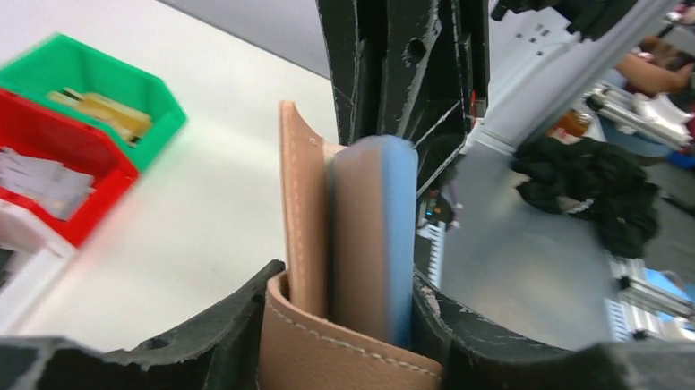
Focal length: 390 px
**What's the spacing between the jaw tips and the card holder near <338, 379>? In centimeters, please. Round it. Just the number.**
7

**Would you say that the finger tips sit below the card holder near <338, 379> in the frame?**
no

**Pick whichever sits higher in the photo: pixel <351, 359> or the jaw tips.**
the jaw tips

